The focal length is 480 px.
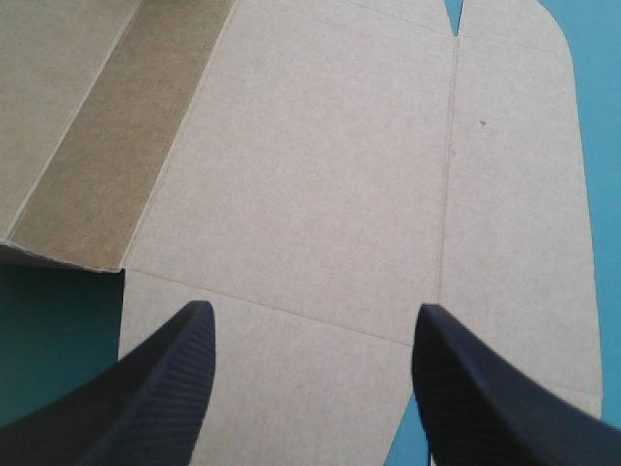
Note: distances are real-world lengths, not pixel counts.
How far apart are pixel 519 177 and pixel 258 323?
213 millimetres

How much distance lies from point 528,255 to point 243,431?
20.8 centimetres

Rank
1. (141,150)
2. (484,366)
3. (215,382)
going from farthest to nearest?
(141,150) → (215,382) → (484,366)

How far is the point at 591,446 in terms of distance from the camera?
0.065 meters

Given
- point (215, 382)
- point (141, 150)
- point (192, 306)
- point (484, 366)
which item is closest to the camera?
point (484, 366)

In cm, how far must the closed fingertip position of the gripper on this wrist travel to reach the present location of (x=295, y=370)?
15.6

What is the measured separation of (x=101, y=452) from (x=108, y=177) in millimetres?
285

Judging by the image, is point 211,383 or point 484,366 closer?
point 484,366

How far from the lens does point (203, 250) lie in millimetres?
297

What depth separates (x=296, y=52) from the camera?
0.395 m

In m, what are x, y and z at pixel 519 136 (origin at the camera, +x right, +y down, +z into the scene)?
(0.159, -0.056, 0.365)

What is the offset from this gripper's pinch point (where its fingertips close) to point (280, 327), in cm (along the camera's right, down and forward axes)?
(-1.8, 3.6, 15.6)

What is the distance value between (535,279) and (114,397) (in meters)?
0.292

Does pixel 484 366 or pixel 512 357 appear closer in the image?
pixel 484 366

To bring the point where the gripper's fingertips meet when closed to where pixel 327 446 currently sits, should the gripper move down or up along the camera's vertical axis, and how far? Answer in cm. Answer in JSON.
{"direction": "down", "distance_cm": 9.0}

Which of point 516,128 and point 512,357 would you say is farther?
point 516,128

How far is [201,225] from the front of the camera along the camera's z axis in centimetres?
30.6

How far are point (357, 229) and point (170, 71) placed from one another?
19.4cm

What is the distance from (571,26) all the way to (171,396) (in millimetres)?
472

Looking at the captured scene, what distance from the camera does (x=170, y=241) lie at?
299 millimetres

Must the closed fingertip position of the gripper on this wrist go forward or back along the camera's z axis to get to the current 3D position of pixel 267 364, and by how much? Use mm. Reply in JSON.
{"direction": "forward", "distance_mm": 145}

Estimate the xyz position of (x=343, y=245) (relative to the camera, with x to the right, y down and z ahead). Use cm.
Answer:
(2.2, 2.2, 30.9)

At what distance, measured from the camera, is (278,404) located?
25.8 centimetres

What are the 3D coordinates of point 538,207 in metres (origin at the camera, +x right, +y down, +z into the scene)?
(0.159, -0.002, 0.336)

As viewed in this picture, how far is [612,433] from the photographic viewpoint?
0.069 meters

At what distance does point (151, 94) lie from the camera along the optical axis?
36.1 centimetres

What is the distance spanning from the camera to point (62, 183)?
317 mm
